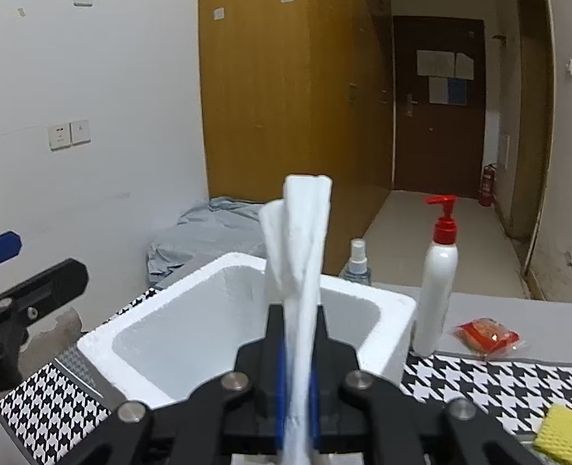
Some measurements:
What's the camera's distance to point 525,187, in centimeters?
216.3 cm from the camera.
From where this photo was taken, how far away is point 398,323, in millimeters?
Somewhere near 206 mm.
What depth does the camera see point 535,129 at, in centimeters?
Roughly 196.9 cm from the viewpoint.
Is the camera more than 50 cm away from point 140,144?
yes
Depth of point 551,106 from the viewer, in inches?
That's 55.8 in.
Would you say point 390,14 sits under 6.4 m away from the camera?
yes
